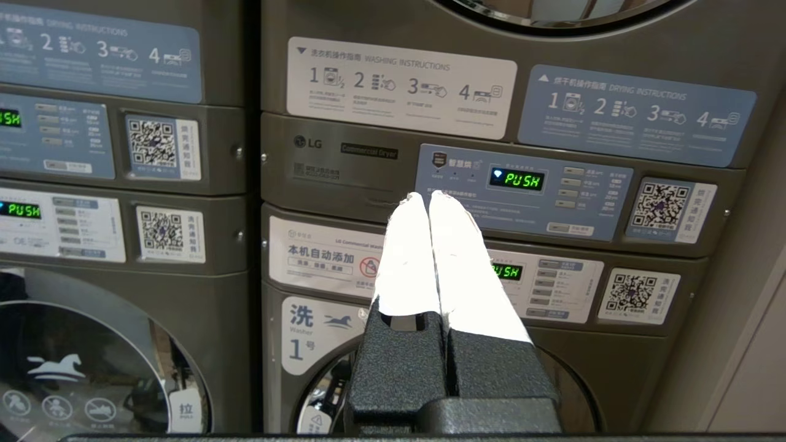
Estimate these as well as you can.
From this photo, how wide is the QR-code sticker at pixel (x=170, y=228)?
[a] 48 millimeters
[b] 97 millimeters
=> [b] 97 millimeters
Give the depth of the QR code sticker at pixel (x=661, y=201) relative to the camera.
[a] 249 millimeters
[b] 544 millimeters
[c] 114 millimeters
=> [b] 544 millimeters
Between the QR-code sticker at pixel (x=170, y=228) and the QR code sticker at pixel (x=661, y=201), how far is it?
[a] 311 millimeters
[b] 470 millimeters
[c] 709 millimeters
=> [c] 709 millimeters
